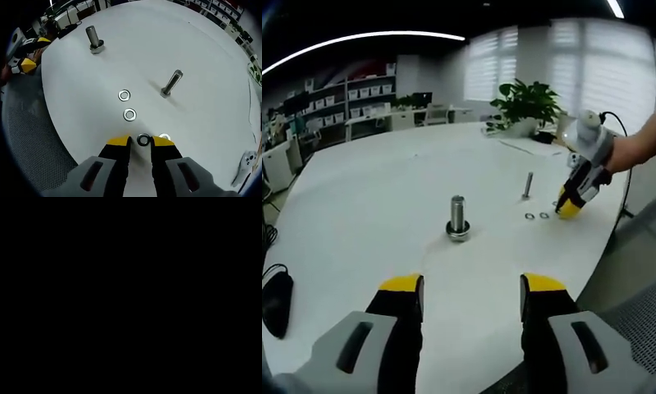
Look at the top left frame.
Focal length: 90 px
Prompt: I'd like the distance from the camera to the thicker stud @ x=94, y=38.
Response: About 15.0 centimetres

Prompt: What distance separates pixel x=102, y=91 from the camera?
Response: About 15.1 centimetres

Prompt: Distance of the dark washer @ x=143, y=139 from camera < 20 centimetres?
Response: Yes

Prompt: distance camera the slim threaded stud @ x=171, y=83
Response: About 10.5 centimetres

